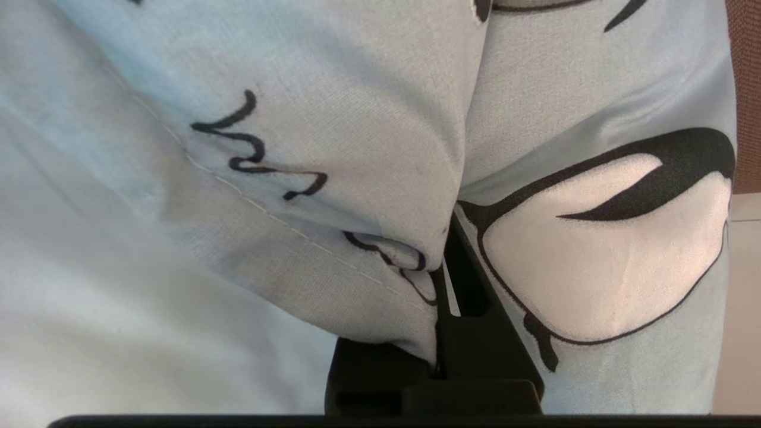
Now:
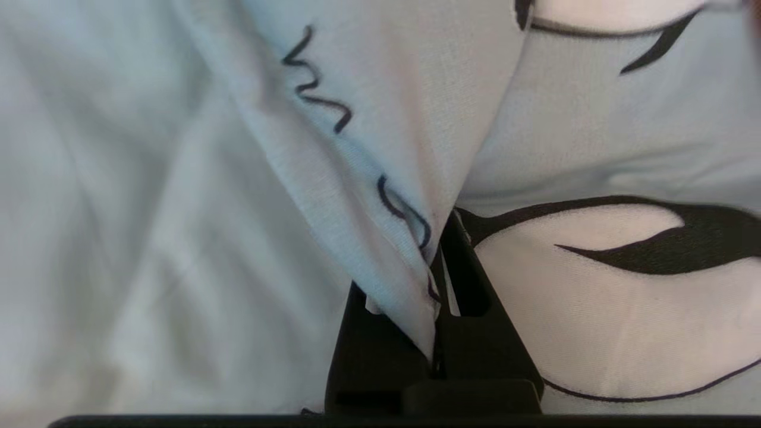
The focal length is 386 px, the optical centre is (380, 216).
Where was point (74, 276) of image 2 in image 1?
out of view
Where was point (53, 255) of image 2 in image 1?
out of view
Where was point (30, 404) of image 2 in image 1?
out of view
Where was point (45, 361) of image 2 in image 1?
out of view
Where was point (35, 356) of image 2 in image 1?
out of view
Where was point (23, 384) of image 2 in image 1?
out of view
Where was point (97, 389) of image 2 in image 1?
out of view
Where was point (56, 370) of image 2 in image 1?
out of view
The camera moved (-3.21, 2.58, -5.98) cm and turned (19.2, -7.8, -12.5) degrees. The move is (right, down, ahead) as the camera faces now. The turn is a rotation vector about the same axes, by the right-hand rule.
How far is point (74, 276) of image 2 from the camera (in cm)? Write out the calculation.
In image 1: out of view, so can't triangulate
Depth by eye ≈ 13.3 cm
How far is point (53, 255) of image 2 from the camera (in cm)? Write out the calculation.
In image 1: out of view, so can't triangulate
Depth by eye ≈ 12.9 cm
